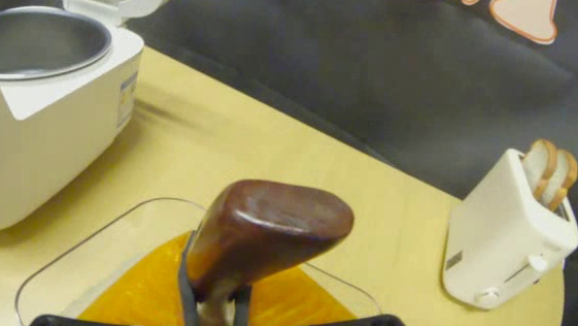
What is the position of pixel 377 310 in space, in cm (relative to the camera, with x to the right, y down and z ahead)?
(10.7, 19.1, 33.7)

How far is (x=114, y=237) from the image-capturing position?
291mm

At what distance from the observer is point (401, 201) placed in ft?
1.700

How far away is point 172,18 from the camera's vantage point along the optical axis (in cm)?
71.9

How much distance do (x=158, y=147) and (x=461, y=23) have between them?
577 millimetres

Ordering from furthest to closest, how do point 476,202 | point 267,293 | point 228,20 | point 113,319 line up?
point 228,20 > point 476,202 > point 267,293 > point 113,319

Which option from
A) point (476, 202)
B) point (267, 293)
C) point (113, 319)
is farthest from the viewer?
point (476, 202)

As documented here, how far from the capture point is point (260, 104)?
0.609m

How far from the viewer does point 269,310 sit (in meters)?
0.098

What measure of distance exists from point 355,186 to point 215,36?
0.500m

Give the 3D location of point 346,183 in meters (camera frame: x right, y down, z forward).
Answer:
(0.090, 0.037, 0.511)

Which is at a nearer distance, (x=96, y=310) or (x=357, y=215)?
(x=96, y=310)

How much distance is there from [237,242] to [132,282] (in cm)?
5.5

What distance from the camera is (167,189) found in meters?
0.373

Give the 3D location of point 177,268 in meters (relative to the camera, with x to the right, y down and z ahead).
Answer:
(-0.038, 0.046, 0.112)

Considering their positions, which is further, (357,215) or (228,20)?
(228,20)

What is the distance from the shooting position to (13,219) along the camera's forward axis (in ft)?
0.721

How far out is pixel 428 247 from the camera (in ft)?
1.477

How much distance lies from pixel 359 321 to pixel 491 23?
63.0cm

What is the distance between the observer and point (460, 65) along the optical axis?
54.9cm

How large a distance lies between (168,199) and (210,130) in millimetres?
175

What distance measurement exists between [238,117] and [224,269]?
48.5 cm

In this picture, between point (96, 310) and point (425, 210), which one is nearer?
point (96, 310)
